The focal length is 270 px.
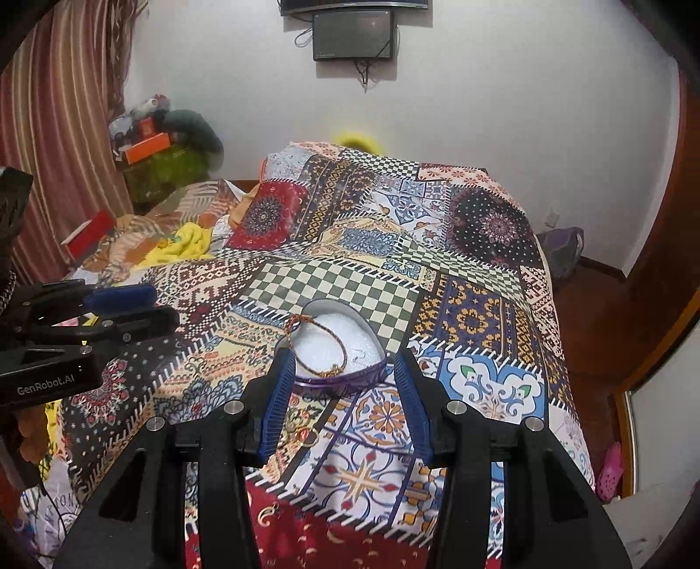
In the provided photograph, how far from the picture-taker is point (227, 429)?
0.215ft

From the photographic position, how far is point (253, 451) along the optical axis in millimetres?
62

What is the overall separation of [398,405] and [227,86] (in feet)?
5.929

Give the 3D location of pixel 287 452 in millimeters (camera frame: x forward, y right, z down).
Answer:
(186, -44, 131)

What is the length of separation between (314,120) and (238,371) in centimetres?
144.6

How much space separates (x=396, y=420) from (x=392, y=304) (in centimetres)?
14.0

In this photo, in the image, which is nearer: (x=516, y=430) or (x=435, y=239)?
(x=516, y=430)

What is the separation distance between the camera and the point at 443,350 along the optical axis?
0.273 m

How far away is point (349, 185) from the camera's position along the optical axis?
63.5 centimetres

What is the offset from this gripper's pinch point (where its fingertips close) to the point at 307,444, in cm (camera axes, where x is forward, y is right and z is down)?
(6.4, -2.9, 8.9)

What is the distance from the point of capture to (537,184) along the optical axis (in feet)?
3.702

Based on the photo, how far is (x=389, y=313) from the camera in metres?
0.310

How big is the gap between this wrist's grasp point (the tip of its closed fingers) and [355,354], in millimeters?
124

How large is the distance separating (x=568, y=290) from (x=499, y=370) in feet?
4.932

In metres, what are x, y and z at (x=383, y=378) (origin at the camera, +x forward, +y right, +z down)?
(0.251, 0.041, 0.087)

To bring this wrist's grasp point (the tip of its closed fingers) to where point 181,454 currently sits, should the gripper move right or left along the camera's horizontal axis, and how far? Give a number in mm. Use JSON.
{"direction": "left", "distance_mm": 50}

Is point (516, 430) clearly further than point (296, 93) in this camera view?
No

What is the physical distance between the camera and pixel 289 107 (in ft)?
4.079

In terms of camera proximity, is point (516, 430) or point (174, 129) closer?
point (516, 430)

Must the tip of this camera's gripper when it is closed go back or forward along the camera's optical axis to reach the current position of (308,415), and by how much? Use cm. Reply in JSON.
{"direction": "forward", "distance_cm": 8.9}

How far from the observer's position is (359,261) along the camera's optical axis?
36.0 centimetres

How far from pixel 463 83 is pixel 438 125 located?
278 millimetres

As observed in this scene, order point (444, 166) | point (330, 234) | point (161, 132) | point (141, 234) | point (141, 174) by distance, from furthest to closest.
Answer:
1. point (141, 174)
2. point (161, 132)
3. point (141, 234)
4. point (444, 166)
5. point (330, 234)

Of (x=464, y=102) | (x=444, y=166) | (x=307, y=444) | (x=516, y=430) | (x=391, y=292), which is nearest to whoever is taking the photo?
(x=516, y=430)

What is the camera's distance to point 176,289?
34.7 cm

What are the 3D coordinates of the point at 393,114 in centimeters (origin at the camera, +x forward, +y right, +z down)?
(115.2, 26.5, -89.6)

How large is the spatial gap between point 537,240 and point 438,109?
92.4 cm
